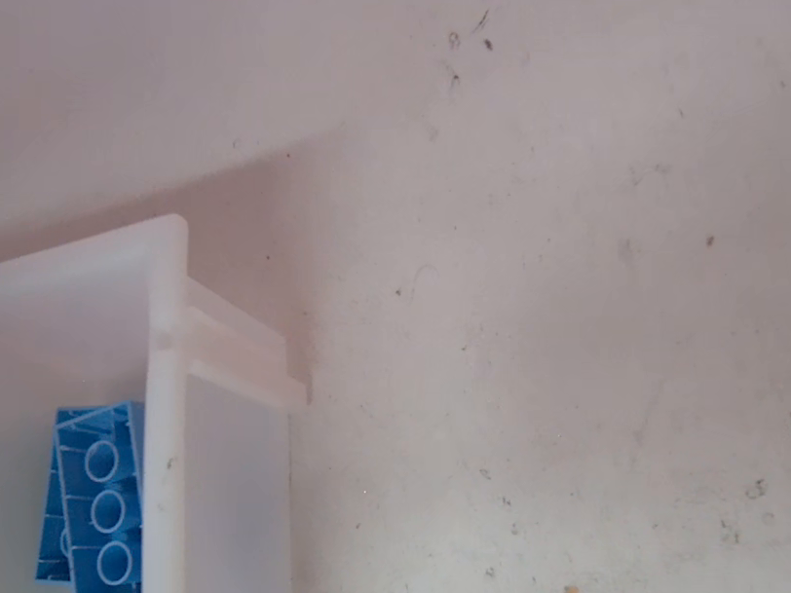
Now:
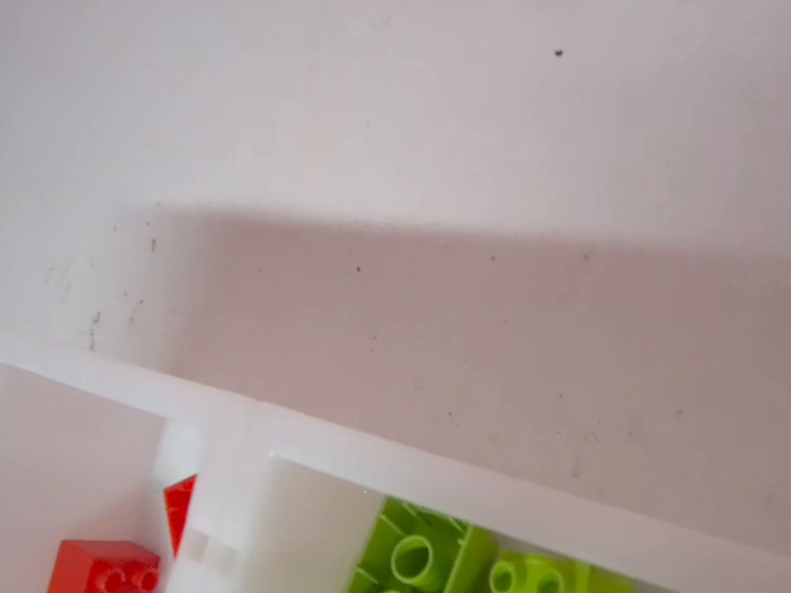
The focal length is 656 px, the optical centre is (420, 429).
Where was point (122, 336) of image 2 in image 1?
out of view
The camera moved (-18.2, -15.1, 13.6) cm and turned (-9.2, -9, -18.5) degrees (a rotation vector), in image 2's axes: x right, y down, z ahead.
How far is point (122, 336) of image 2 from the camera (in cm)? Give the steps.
Match in image 1: out of view, so can't triangulate
Depth by eye ≈ 29.5 cm
